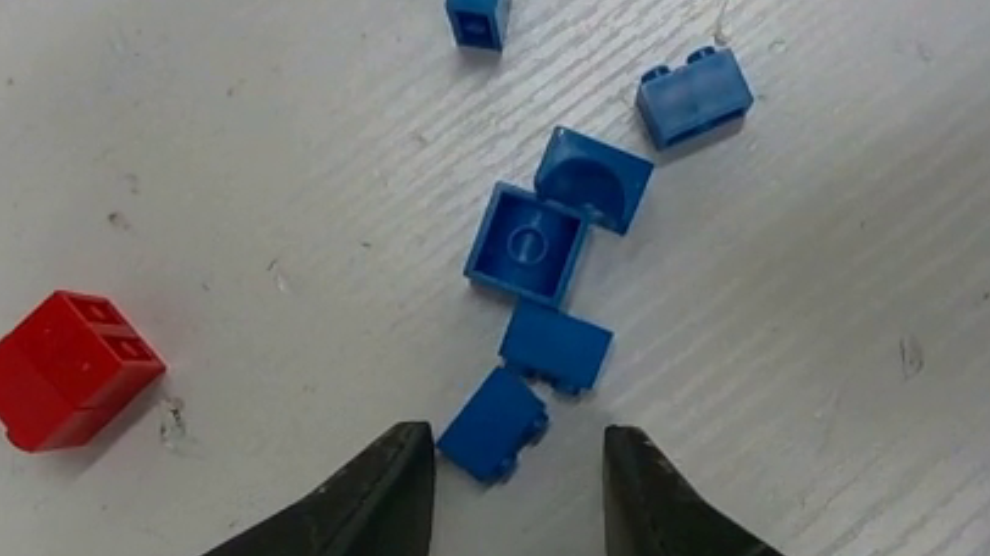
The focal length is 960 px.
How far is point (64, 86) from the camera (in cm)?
15.8
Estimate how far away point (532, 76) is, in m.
0.157
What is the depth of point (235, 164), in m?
0.157
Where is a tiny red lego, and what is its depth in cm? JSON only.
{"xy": [76, 364], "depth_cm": 14.1}
